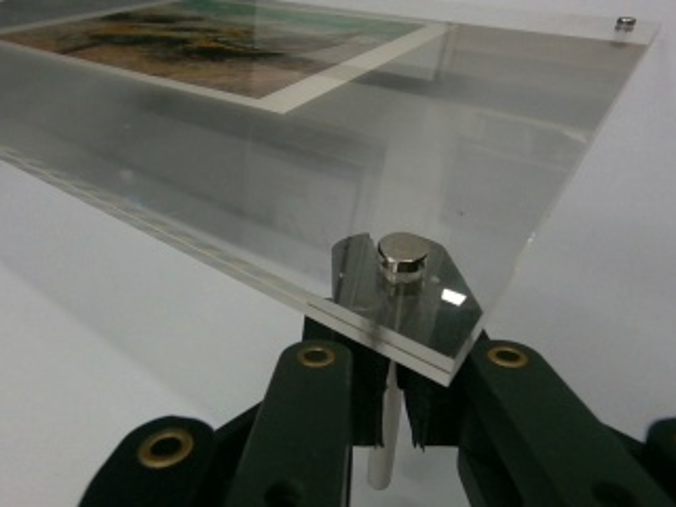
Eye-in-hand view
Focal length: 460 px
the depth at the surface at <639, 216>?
149 mm
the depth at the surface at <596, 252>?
144 mm
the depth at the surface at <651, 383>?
117 mm
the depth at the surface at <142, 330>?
156 mm
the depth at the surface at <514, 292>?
140 mm
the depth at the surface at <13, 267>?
187 mm
